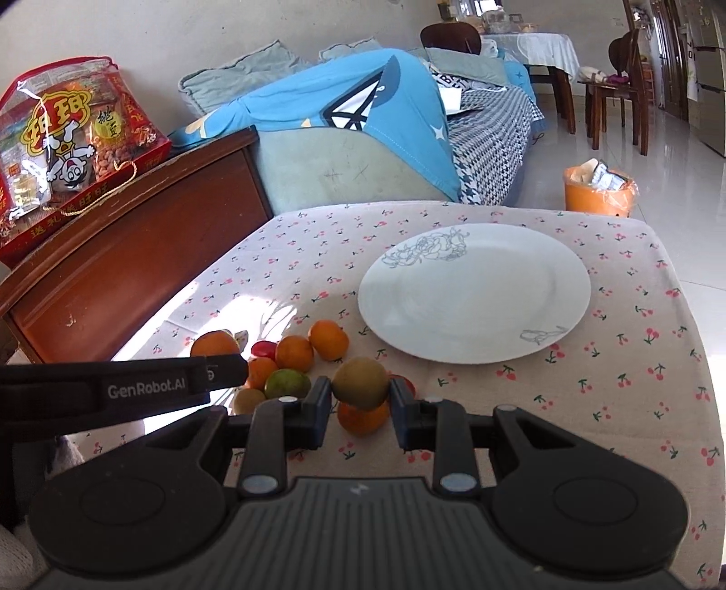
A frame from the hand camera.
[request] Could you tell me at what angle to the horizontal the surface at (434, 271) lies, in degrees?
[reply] 0
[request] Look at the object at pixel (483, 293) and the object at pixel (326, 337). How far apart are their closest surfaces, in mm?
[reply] 21
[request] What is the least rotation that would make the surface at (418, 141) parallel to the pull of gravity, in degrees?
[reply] 5
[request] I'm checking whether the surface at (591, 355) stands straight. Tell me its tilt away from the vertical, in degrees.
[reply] 90
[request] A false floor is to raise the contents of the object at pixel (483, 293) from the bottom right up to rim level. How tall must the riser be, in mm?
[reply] 13
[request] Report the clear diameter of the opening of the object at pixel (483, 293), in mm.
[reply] 188
